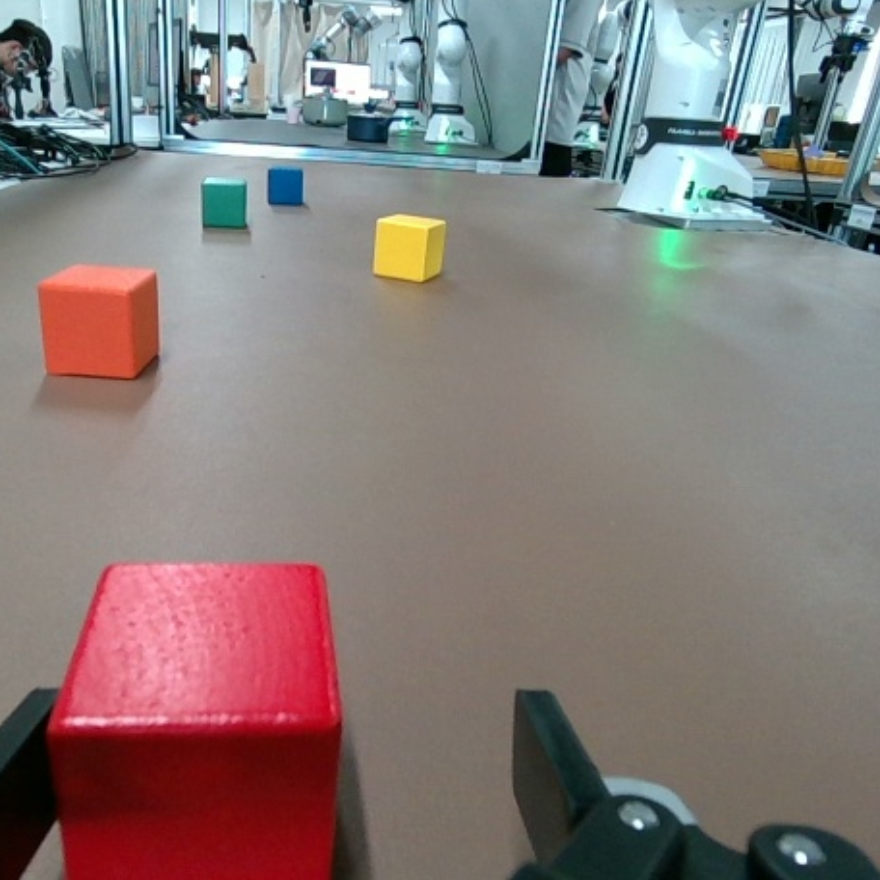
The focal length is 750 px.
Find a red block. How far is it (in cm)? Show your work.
Position in the image: (195, 716)
Edges: (51, 722), (340, 722)
Apparent span = 340 − 51 = 289 px
Physical span ≈ 4.9 cm
Distance from the camera = focal length × physical span ÷ apparent span = 750 × 4.9 ÷ 289 = 12.7 cm
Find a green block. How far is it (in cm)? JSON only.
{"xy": [222, 193], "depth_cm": 84.5}
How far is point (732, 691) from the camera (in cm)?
20.7
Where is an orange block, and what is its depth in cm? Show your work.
Position in the image: (97, 309)
Edges: (41, 321), (157, 321)
Apparent span = 157 − 41 = 116 px
Physical span ≈ 6.0 cm
Distance from the camera = focal length × physical span ÷ apparent span = 750 × 6.0 ÷ 116 = 38.8 cm
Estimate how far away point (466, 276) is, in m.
0.702
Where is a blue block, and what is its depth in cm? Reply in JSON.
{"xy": [282, 176], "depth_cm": 106.0}
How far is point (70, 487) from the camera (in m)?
0.289
